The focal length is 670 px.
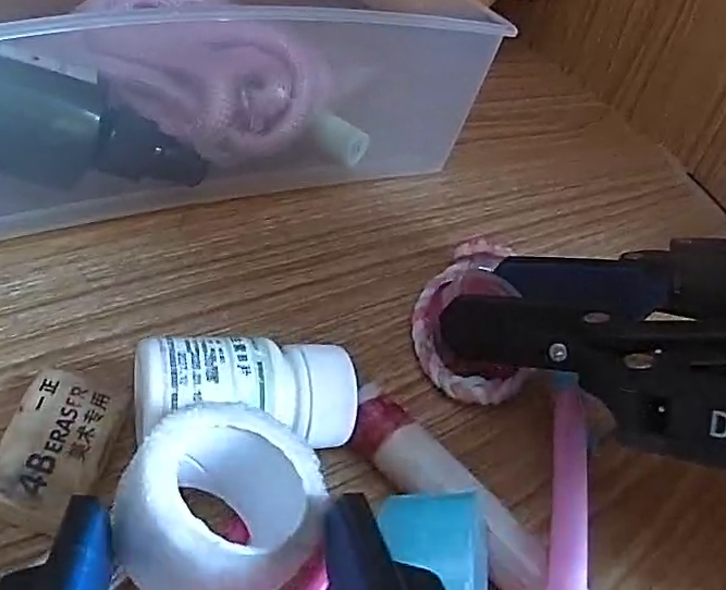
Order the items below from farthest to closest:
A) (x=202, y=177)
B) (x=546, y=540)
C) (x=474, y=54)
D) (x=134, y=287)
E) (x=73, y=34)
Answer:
(x=474, y=54), (x=202, y=177), (x=134, y=287), (x=546, y=540), (x=73, y=34)

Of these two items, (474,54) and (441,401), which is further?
(474,54)

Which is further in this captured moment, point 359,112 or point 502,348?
point 359,112

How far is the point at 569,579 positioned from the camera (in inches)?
5.48

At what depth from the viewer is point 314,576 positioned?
0.135 m

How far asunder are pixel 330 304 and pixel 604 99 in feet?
1.058

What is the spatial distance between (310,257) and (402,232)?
0.043 m

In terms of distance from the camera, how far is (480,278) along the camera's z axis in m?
0.224

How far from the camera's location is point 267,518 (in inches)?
4.71

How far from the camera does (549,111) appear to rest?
1.265 ft

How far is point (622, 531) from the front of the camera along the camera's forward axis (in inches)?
7.11

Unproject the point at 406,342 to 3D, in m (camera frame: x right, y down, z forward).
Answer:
(0.014, 0.014, 0.208)

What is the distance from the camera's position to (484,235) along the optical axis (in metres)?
0.265

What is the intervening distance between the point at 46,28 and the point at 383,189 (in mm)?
152

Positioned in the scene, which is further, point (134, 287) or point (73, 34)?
point (134, 287)

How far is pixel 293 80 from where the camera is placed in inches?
8.07

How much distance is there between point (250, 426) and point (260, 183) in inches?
5.09

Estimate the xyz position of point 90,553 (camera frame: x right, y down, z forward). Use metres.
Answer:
(-0.041, 0.041, 0.093)

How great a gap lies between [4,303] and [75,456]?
6.3cm

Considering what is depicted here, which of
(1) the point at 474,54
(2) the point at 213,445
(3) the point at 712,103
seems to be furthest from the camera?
(3) the point at 712,103

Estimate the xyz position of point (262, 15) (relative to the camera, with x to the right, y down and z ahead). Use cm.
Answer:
(-2.6, -8.0, 17.8)

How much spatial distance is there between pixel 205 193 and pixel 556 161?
19.7 cm

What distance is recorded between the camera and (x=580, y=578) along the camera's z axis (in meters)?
0.139
